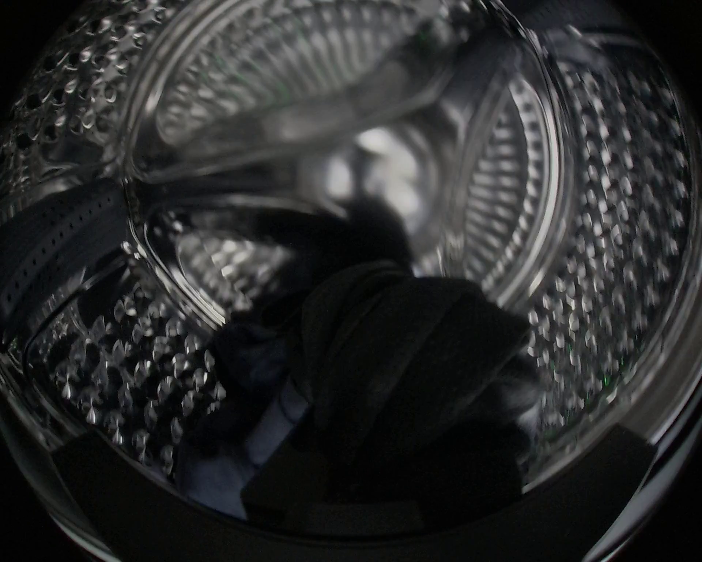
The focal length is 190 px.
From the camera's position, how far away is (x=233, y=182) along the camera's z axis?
0.124 metres

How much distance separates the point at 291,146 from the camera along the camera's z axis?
110 millimetres

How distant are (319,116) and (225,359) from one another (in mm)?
245

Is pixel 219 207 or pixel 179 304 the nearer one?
pixel 219 207

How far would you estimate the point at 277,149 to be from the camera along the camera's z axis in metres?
0.111

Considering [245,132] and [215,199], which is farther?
[215,199]

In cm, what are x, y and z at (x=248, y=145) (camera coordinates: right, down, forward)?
(-7.4, -9.8, 11.0)

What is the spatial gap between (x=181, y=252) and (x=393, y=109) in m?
0.234

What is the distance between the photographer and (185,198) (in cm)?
13.1

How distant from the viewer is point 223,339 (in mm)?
194

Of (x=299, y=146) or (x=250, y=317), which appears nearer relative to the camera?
(x=299, y=146)

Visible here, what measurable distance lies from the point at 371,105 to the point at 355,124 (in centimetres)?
1.7

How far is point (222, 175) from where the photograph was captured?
121 mm

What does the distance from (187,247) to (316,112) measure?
7.01 inches

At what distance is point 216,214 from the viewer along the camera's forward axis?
0.464 ft

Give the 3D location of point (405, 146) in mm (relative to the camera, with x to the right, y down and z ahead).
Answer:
(38, -92, 112)

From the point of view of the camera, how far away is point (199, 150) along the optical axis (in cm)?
11.0

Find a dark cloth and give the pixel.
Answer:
(395, 352)
